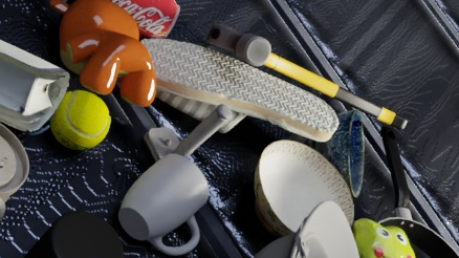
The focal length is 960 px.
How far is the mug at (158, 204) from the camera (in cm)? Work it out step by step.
Endpoints: (189, 157), (149, 243)
Physical size ≈ 10.5 cm
Size in pixels = √((189 − 149)² + (243 − 157)²) = 95 px
Depth = focal length × physical size / size in pixels = 960 × 10.5 / 95 = 106.1 cm
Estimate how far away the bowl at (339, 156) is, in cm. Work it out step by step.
Endpoints: (353, 110), (353, 197)
Physical size ≈ 11.4 cm
Size in pixels = 197 − 110 = 87 px
Depth = focal length × physical size / size in pixels = 960 × 11.4 / 87 = 125.8 cm
